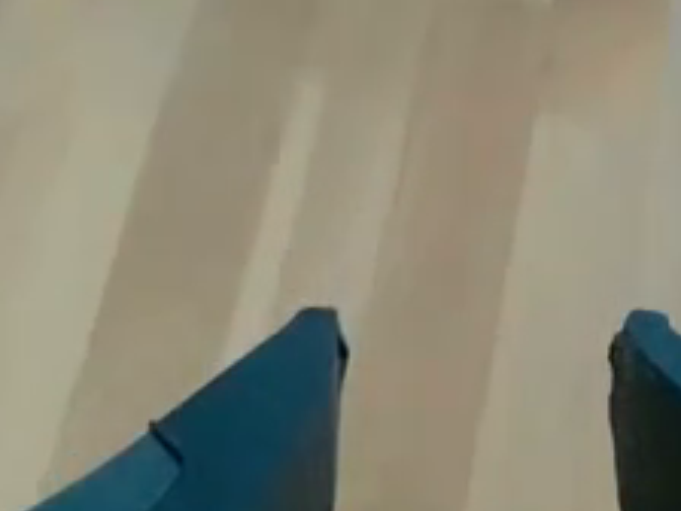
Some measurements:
As seen in the photo, which lies farther from the camera: point (226, 381) or point (25, 430)?
point (25, 430)
does the camera sit more than 200 millimeters from point (171, 275)
(yes/no)
Yes.
Is point (314, 83) in excess of 930 millimeters from the lens? (yes/no)
No.
Tell me how far into the scene point (302, 199) sits, measured from the camera. [millimetres] Leave out the unit.
375
